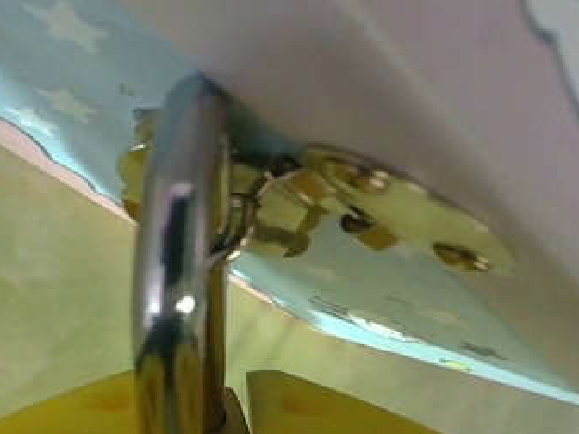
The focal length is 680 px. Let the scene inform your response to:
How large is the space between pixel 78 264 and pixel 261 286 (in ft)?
0.113

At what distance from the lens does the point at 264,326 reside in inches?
5.37

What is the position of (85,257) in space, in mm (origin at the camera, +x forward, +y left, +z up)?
(105, 32, -6)

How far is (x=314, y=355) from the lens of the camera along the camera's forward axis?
0.489ft

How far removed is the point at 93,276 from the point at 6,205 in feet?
0.063

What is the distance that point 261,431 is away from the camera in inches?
2.81

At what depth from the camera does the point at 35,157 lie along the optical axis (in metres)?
0.093

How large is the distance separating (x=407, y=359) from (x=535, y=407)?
0.080 metres

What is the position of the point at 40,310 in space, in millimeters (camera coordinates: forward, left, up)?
(100, 37, -14)

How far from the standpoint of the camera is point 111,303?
10.9 cm

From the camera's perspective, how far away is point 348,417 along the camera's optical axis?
0.258ft

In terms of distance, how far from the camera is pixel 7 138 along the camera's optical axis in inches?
3.49

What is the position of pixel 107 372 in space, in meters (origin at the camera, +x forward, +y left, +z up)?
(0.110, 0.030, -0.025)

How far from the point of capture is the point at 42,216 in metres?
0.098

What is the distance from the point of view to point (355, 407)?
81mm
